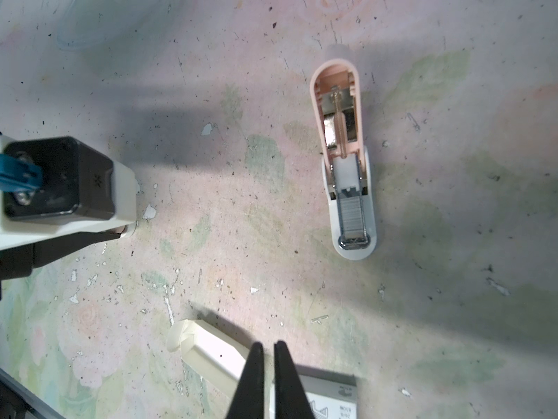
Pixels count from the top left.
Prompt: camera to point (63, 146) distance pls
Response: about 9.3 cm

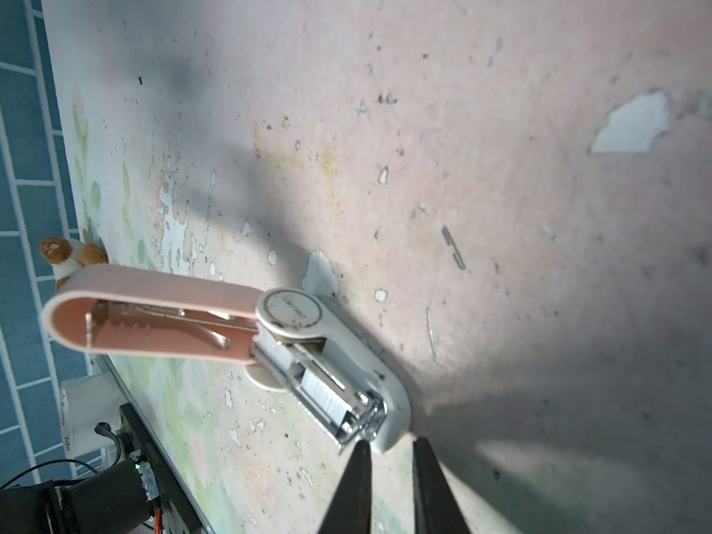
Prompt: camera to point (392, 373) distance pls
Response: about 10.1 cm

